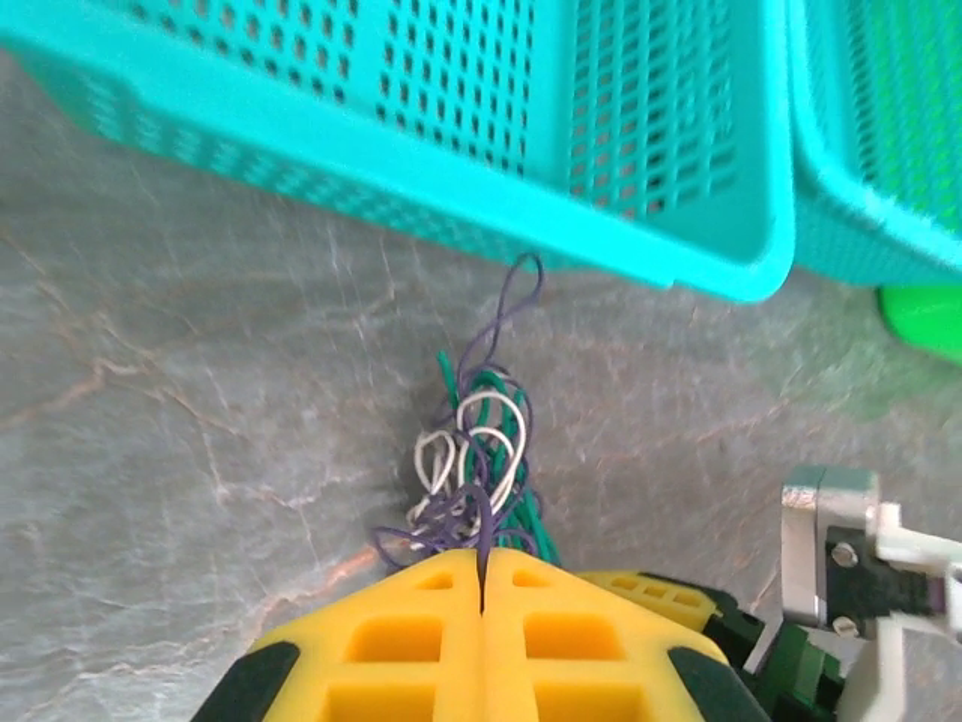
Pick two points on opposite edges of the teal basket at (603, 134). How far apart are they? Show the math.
Real size ≈ 22.0 cm
Opposite edges: (148, 150), (789, 150)
Size in the image = 789 - 148 = 641 px
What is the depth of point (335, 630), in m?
0.067
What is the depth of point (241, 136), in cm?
11.3
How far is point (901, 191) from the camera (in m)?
0.409
